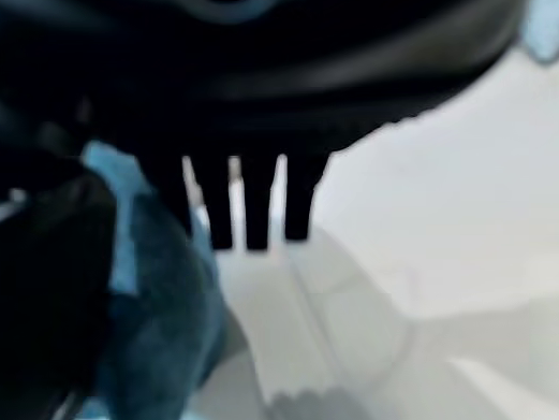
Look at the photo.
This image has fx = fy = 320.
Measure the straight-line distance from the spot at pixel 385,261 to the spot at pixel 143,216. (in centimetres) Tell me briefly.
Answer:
Roughly 28.0 centimetres.
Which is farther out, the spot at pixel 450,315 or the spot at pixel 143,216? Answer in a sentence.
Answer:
It would be the spot at pixel 450,315.
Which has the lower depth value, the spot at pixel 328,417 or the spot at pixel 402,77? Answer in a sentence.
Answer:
That would be the spot at pixel 402,77.
